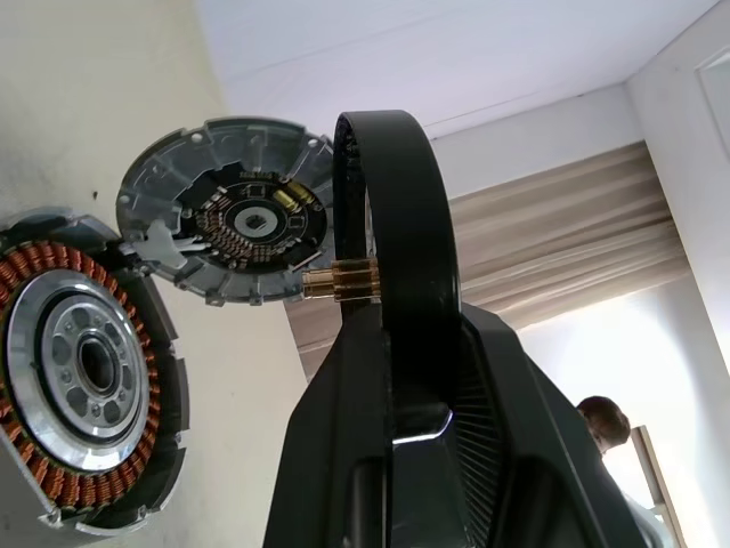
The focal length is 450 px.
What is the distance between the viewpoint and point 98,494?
0.403 ft

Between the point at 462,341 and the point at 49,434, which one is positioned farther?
the point at 49,434

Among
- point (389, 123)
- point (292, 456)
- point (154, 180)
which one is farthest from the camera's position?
point (154, 180)

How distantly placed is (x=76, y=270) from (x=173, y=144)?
0.050 meters

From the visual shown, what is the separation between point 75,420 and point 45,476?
1.7 centimetres

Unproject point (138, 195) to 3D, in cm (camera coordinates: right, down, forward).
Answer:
(-7.1, -2.6, 14.0)

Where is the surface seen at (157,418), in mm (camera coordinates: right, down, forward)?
(-74, 50, 160)

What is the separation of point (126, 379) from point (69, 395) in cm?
2.6

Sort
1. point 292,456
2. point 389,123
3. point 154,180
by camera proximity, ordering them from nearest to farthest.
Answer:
1. point 292,456
2. point 389,123
3. point 154,180

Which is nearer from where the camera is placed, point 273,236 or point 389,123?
point 389,123

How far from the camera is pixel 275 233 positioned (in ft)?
0.560

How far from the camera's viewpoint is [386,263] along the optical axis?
0.079 m

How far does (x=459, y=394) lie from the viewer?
8.1 cm

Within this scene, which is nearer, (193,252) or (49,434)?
(49,434)

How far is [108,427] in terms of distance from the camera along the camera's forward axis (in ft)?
0.434

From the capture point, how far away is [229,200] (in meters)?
0.154

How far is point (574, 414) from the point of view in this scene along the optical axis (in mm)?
64

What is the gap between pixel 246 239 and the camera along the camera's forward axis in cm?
17.1

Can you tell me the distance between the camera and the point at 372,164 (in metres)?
0.086

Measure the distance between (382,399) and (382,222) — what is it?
3.2cm

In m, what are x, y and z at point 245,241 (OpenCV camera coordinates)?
(-0.045, -0.014, 0.171)

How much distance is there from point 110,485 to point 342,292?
0.293 ft

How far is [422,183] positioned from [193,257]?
0.371 feet
